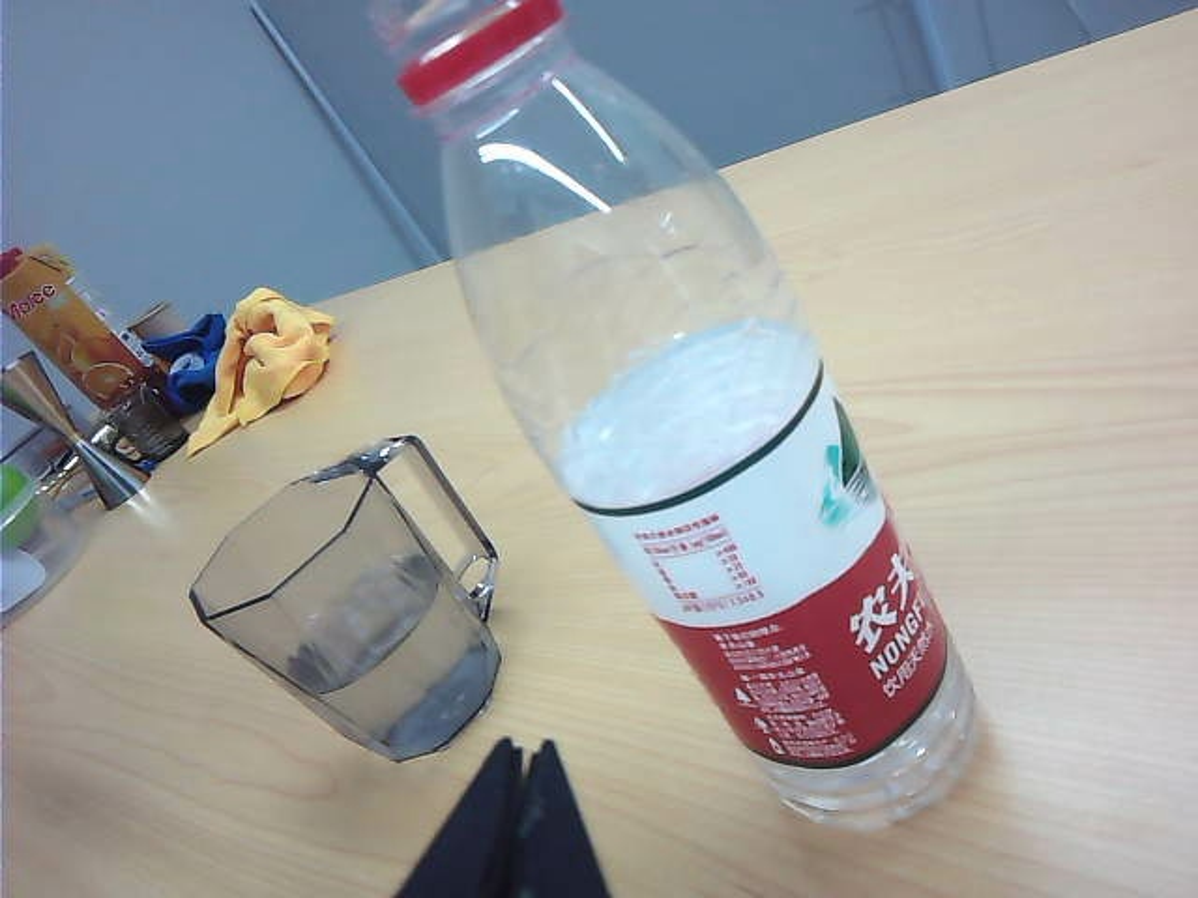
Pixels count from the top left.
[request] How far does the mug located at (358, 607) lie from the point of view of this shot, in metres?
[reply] 0.300 metres
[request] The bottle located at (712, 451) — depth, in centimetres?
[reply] 16.0 centimetres
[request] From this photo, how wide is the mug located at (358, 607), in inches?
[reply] 4.8 inches
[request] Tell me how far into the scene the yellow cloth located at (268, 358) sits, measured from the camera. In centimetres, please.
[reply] 83.5 centimetres
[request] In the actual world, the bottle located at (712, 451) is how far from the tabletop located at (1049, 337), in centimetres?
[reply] 24.9 centimetres
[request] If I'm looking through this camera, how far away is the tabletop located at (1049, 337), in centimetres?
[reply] 34.7 centimetres
